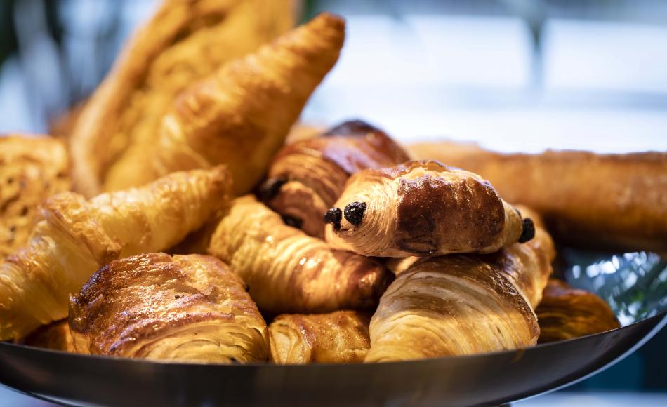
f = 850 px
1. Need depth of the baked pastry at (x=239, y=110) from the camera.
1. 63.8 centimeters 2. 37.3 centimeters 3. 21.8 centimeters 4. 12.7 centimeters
2. 37.3 centimeters
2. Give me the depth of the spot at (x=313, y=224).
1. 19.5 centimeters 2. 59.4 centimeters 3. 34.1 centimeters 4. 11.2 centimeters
3. 34.1 centimeters
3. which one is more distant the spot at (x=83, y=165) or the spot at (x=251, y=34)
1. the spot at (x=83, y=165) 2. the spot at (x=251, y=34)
2. the spot at (x=251, y=34)
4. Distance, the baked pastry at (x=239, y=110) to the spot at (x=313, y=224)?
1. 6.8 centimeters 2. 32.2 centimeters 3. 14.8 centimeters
1. 6.8 centimeters
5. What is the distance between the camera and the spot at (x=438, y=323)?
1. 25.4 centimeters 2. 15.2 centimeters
1. 25.4 centimeters
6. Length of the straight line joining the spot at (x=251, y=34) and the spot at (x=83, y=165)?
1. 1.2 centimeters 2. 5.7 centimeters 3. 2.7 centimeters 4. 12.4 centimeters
4. 12.4 centimeters
